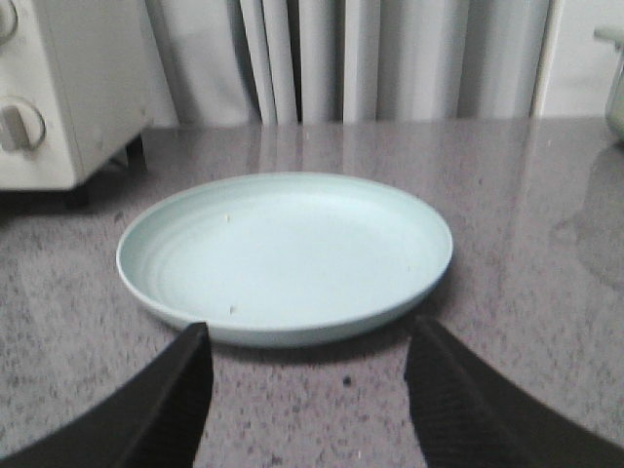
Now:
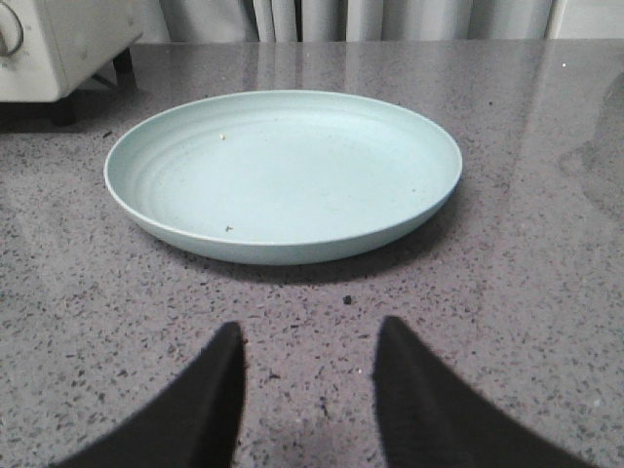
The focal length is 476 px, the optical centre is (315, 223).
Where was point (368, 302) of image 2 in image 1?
[367, 383]
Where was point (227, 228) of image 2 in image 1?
[231, 311]
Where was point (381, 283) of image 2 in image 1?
[379, 363]
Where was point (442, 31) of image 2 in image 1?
[433, 111]
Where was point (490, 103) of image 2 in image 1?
[480, 181]
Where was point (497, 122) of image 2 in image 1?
[487, 200]
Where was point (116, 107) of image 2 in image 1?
[127, 190]
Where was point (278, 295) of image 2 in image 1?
[280, 377]
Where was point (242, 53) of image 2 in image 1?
[246, 135]
